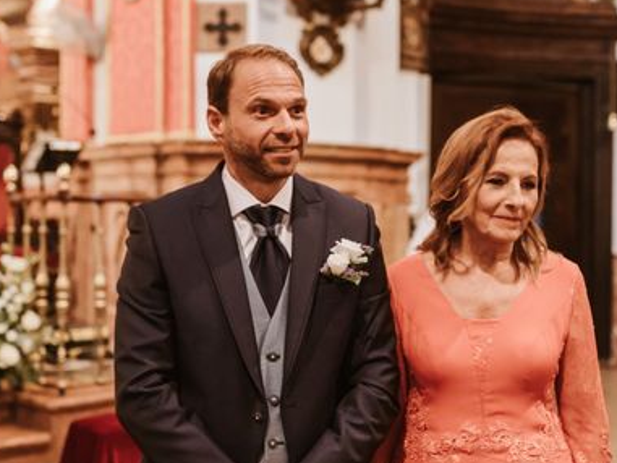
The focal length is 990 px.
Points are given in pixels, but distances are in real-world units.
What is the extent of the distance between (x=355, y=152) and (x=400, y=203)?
0.63 m

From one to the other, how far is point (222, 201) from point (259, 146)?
0.50ft

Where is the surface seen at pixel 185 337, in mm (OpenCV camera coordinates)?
(-228, 197, 1826)

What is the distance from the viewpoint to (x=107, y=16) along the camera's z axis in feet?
25.4

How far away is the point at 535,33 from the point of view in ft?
31.3

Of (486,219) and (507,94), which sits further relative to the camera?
(507,94)

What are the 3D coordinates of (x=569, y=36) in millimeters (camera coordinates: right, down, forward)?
(2515, -1880, 9595)

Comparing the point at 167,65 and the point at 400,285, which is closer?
the point at 400,285

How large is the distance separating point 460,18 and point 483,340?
7.57 m

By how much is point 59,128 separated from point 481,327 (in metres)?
7.37

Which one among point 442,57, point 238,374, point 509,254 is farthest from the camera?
point 442,57

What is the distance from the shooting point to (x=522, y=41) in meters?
9.53

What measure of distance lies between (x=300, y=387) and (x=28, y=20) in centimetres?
899

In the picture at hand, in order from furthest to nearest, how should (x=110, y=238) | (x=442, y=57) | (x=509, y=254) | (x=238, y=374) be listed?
(x=442, y=57) → (x=110, y=238) → (x=509, y=254) → (x=238, y=374)

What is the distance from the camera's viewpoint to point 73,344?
6219mm

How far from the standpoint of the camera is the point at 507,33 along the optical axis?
372 inches

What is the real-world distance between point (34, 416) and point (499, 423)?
3.38 metres

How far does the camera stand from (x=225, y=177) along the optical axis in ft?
6.39

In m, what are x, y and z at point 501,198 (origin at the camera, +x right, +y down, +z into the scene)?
(0.39, -0.07, 2.00)

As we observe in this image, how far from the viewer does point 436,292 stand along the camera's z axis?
207 cm

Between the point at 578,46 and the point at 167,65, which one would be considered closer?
the point at 167,65

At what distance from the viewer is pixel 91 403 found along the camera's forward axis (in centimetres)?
479

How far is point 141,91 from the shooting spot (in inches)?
291
